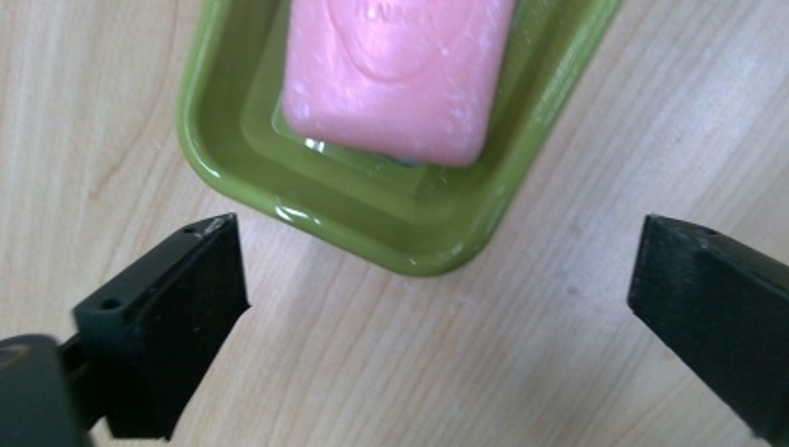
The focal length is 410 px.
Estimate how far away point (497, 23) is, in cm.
8.8
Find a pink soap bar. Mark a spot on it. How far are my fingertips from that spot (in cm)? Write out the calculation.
Where the fingertips would meet: at (429, 250), depth ≈ 11.4 cm
Pink soap bar: at (393, 64), depth ≈ 9.0 cm
Forward = object depth − fingertip depth = 9.0 − 11.4 = -2.4 cm
Right of the fingertips ≈ -1.0 cm
Down from the fingertips ≈ -4.3 cm
Total distance = √(forward² + right² + down²) = √((-2.4)² + (-1.0)² + (-4.3)²) = 5.0 cm
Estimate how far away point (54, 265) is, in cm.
16.6
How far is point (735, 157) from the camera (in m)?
0.131
